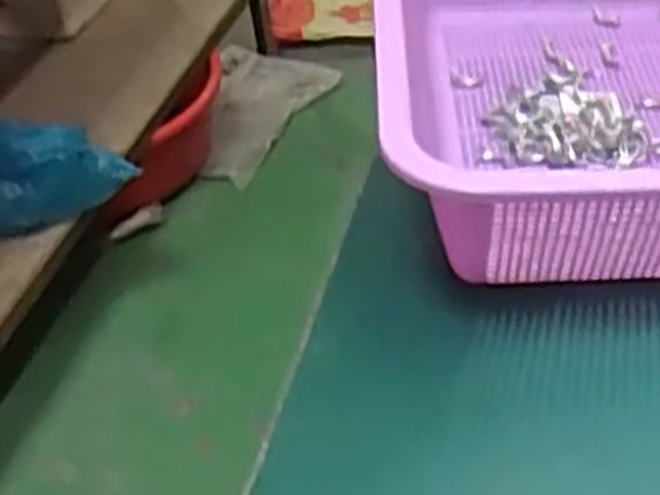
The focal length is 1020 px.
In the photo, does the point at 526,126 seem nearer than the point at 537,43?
Yes

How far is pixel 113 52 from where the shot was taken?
155.4 centimetres

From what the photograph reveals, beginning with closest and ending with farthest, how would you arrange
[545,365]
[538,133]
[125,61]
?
[545,365]
[538,133]
[125,61]

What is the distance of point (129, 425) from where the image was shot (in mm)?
1349

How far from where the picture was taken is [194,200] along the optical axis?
1656mm

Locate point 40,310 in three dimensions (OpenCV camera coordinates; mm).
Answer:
(-333, 74, 1215)

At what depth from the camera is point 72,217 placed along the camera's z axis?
1219mm

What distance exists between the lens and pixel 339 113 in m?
1.762

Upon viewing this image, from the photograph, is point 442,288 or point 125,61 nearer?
point 442,288

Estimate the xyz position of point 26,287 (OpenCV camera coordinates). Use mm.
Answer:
(-352, 47, 1225)

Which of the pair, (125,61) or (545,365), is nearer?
(545,365)

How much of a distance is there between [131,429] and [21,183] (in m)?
0.344

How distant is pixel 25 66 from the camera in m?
1.619

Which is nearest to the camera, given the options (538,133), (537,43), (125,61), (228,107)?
(538,133)

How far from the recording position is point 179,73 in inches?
61.41

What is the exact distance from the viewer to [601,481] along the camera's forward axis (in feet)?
1.169

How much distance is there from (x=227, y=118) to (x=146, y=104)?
245 mm

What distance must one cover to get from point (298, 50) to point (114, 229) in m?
0.523

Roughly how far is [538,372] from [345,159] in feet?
4.348

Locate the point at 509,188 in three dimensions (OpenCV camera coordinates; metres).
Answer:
(0.063, -0.021, 0.356)

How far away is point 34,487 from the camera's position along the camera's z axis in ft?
4.231

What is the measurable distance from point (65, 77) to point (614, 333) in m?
1.250

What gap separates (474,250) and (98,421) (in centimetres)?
104.0
